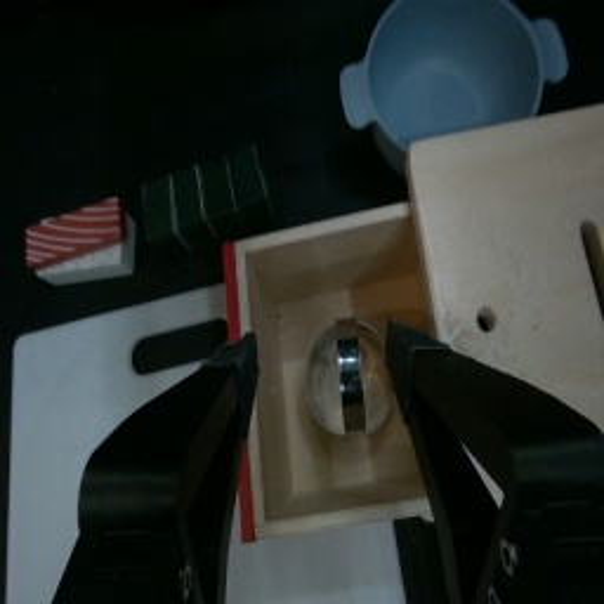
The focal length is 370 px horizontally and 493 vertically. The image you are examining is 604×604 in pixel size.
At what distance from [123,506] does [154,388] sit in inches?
10.63

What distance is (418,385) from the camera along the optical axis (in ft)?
0.380

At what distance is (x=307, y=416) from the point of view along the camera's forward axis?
0.944 ft

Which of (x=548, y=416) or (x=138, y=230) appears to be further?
(x=138, y=230)

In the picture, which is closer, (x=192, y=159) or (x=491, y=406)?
(x=491, y=406)

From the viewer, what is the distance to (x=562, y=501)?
0.071m

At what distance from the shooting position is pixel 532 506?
2.80 inches

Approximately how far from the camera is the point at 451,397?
94mm

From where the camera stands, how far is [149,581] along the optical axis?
0.212 ft

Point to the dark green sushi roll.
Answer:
[211, 192]

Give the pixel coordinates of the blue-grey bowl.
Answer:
(454, 69)

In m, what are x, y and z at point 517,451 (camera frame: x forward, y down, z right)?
(0.072, 0.022, 0.042)

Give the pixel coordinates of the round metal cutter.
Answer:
(343, 385)

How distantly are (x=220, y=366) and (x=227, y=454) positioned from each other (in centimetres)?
2.1

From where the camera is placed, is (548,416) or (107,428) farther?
(107,428)

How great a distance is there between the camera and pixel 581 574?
0.064 m

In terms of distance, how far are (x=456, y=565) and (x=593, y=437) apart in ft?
0.149

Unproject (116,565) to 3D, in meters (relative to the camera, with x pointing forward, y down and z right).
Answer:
(0.067, 0.036, -0.034)

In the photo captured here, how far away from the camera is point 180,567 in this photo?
0.070 m

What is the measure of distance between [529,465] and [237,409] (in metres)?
0.081
